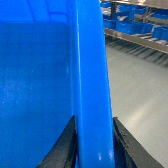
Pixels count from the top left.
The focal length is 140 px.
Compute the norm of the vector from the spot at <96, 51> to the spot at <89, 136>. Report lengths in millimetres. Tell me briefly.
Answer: Straight line: 46 mm.
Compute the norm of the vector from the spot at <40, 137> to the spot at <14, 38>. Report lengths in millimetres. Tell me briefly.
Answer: Straight line: 182 mm.
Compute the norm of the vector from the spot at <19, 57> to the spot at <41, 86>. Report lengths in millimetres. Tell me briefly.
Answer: Straight line: 66 mm.
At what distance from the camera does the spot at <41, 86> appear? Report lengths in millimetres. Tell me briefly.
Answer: Around 228 mm.
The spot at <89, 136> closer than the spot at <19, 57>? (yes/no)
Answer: Yes
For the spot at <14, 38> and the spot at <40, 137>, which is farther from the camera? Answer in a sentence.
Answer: The spot at <14, 38> is the farther one.
